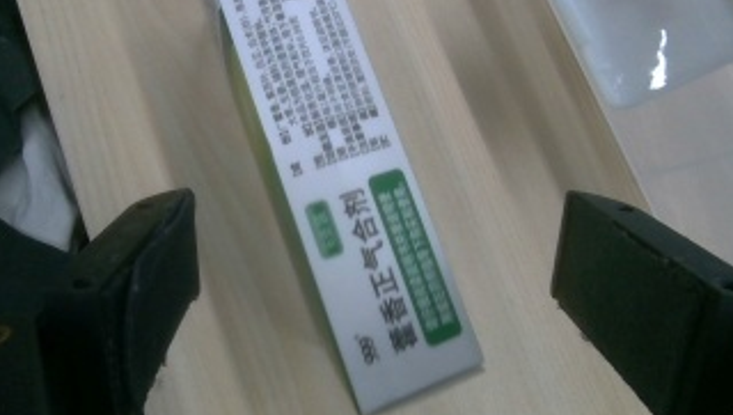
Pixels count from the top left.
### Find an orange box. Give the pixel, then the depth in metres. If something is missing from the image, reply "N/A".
N/A

